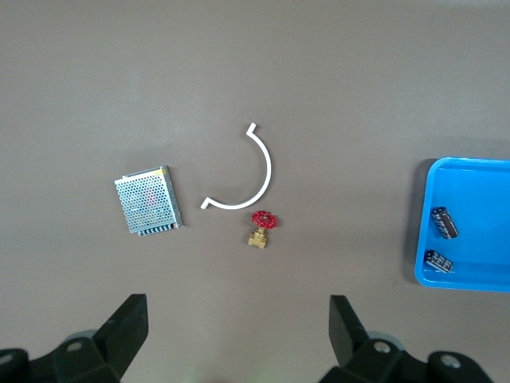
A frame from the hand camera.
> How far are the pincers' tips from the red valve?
Roughly 0.446 m
